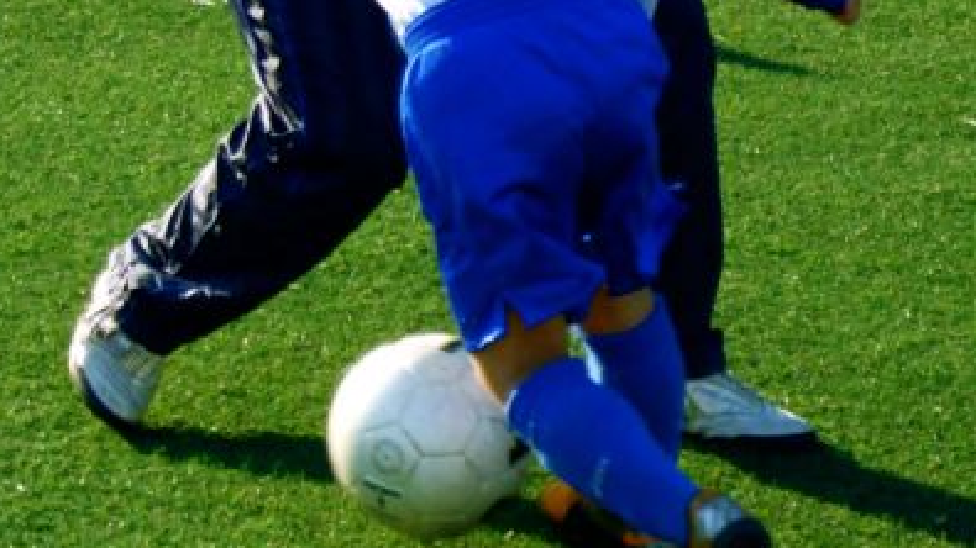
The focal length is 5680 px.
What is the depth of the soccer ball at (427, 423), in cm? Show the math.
Edges: (360, 356), (468, 528)
Actual size ≈ 29.0 cm
Size in the image = √((468 - 360)² + (528 - 356)²) = 203 px
Distance = focal length × actual size / size in the image = 5680 × 29.0 / 203 = 811.4 cm
